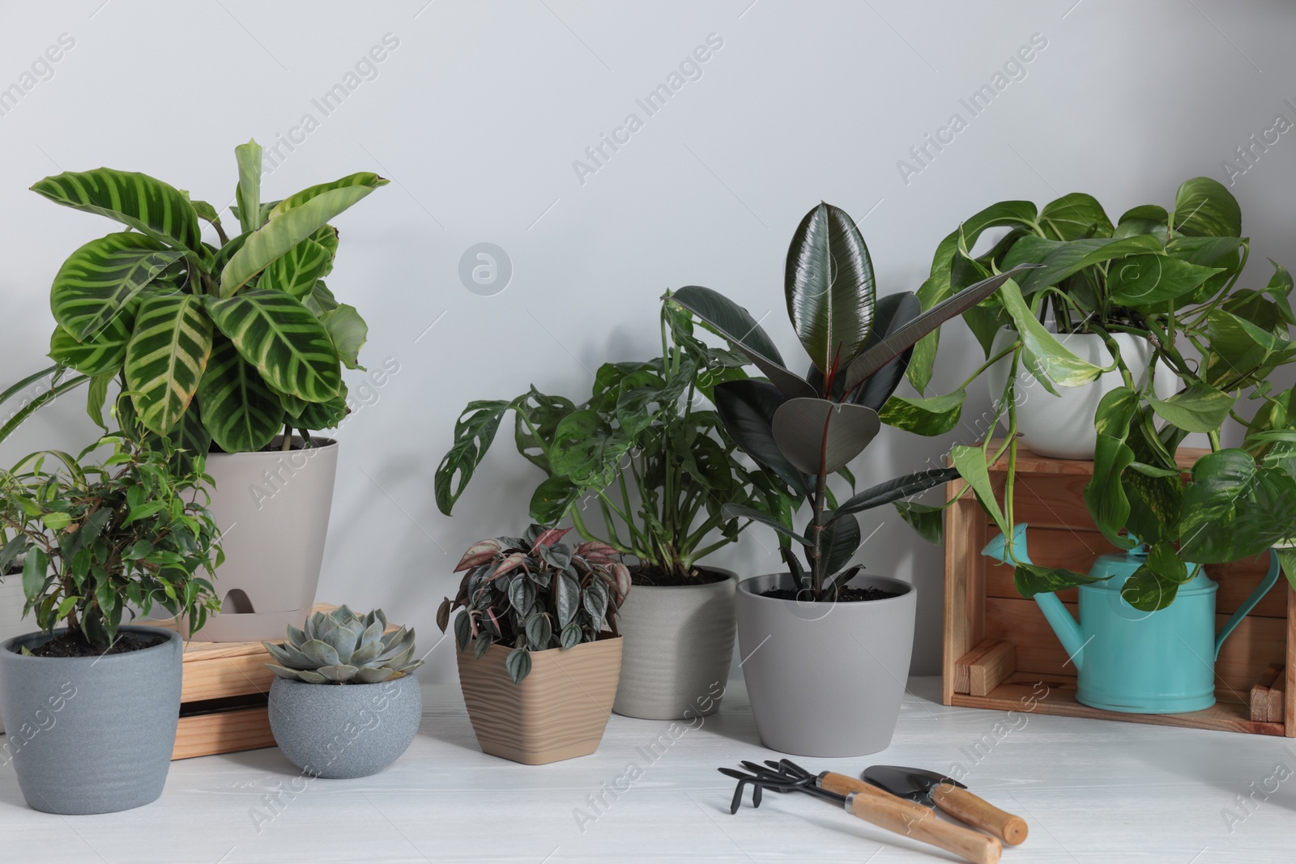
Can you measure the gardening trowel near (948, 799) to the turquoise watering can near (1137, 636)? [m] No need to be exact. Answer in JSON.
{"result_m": 0.3}
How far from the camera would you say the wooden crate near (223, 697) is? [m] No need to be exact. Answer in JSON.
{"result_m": 1.5}
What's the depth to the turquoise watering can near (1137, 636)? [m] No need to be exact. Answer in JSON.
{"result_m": 1.5}
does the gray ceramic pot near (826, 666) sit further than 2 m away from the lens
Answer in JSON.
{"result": false}
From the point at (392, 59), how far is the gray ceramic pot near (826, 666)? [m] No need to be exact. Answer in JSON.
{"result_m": 0.8}
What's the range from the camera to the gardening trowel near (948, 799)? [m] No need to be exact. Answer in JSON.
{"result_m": 1.3}
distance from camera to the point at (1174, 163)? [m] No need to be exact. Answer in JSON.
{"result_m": 1.7}
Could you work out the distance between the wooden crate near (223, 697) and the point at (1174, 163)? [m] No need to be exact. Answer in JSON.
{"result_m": 1.1}
